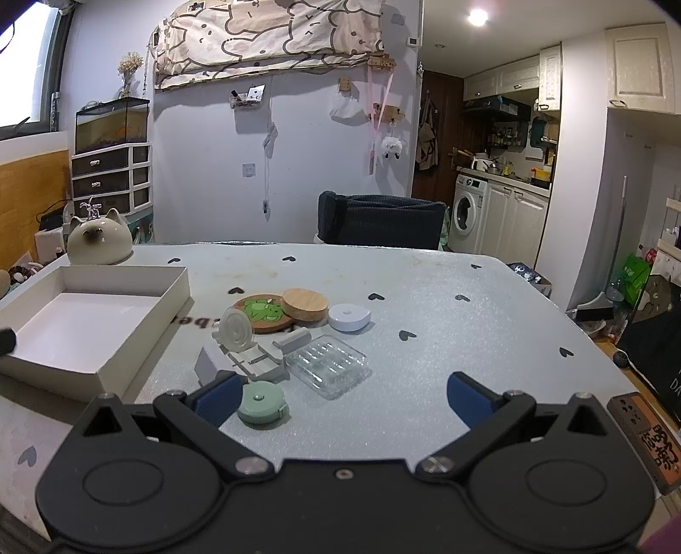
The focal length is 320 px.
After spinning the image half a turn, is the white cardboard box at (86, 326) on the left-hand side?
no
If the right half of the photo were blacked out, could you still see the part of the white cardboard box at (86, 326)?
yes
